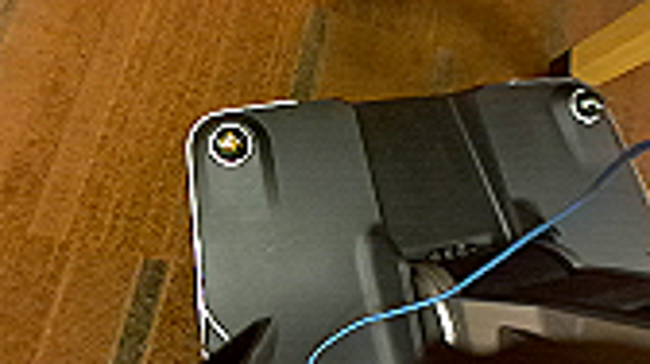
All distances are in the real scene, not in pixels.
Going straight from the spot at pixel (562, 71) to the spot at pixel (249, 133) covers 82.2 centimeters.
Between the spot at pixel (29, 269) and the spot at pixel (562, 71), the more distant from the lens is the spot at pixel (562, 71).
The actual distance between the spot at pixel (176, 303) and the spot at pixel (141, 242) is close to 13.4 centimeters.
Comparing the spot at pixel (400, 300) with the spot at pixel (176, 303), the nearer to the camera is the spot at pixel (400, 300).
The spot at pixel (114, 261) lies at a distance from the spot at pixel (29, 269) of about 14.0 centimeters.
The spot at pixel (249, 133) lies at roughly 45.0 centimeters from the camera.
